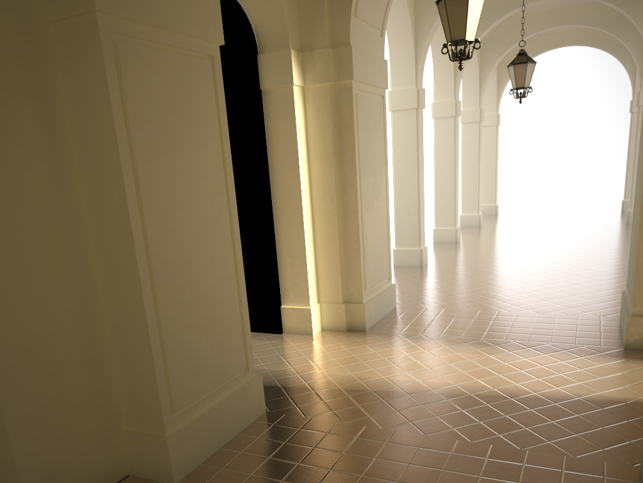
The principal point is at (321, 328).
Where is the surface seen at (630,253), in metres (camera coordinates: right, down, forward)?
(4.33, -1.06, 7.69)

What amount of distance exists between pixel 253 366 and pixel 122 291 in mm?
1780

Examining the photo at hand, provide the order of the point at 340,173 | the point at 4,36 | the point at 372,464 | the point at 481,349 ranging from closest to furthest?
1. the point at 4,36
2. the point at 372,464
3. the point at 481,349
4. the point at 340,173

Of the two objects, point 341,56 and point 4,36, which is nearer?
point 4,36

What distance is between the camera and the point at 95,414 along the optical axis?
446 cm

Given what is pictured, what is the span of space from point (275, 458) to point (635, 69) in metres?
21.5

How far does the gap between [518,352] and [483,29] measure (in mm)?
11317

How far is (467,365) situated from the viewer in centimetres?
681

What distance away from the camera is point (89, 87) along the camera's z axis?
3884 mm

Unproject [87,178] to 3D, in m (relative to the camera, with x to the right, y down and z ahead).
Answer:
(-1.76, -1.13, 4.13)

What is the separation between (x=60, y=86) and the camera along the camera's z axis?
3.98 meters

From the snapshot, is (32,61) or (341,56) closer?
(32,61)

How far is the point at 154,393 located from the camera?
14.7ft

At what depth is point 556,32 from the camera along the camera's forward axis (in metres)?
20.3

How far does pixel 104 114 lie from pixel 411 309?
6518mm

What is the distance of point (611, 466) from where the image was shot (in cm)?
444

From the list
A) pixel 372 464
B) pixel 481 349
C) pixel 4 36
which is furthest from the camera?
pixel 481 349

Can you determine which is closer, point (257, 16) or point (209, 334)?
point (209, 334)

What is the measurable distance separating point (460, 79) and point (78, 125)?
45.7 feet

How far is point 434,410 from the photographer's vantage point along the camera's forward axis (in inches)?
223

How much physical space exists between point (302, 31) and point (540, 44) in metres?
17.0

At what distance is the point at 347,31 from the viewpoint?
7.38 m

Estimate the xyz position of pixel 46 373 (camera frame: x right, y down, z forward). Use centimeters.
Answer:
(-202, 32, 402)
